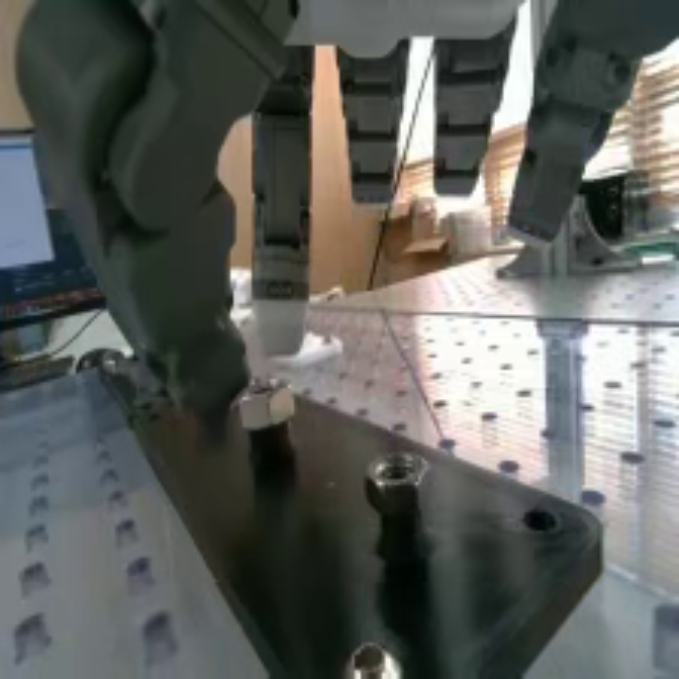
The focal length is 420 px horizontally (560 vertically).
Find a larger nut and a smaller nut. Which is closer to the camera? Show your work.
Larger nut: at (395, 480), depth: about 8.8 cm
Smaller nut: at (265, 404), depth: about 13.7 cm
Compare the depths: 8.8 < 13.7
Closer: larger nut
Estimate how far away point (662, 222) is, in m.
2.018
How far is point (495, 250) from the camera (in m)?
2.812
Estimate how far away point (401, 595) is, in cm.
8.0
